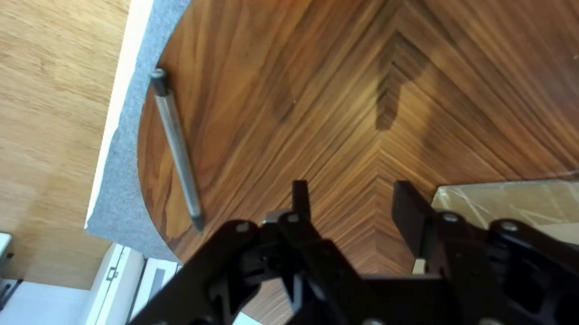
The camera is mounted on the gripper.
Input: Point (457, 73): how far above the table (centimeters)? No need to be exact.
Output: Relative to the table, the height of point (457, 73) is 0 centimeters.
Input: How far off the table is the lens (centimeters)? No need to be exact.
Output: The lens's height over the table is 13 centimeters.
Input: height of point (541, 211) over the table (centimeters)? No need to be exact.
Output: Relative to the table, the height of point (541, 211) is 2 centimeters.
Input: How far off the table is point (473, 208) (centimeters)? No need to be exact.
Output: Point (473, 208) is 2 centimeters above the table.
